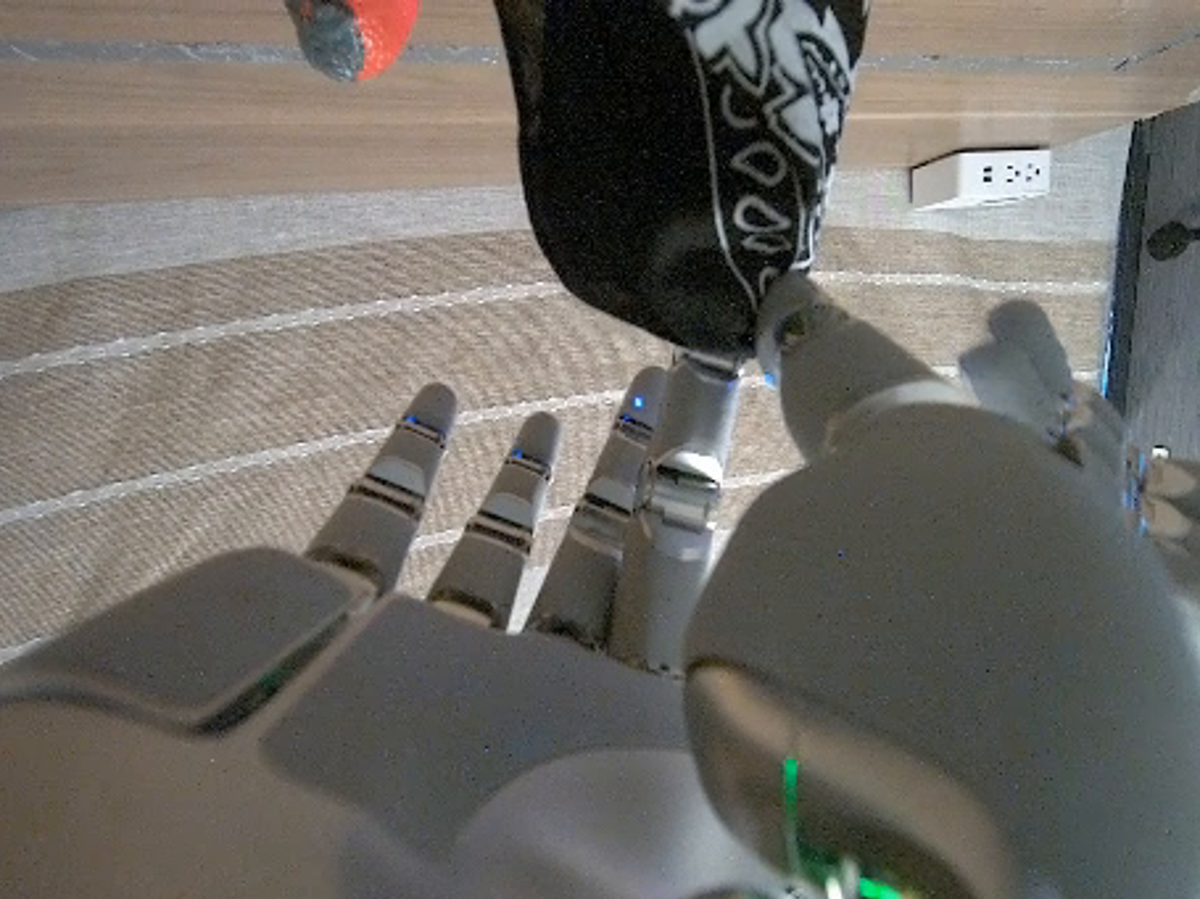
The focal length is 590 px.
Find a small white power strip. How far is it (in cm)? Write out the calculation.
Pixel: (987, 175)
Edges: (907, 183), (1052, 172)
Apparent span = √((1052 − 907)² + (183 − 172)²) = 145 px
Actual span ≈ 16.1 cm
Distance from the camera = focal length × actual span / apparent span = 590 × 16.1 / 145 = 65.5 cm
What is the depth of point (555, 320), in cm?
59.9
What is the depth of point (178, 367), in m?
0.51
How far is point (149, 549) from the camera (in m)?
0.53
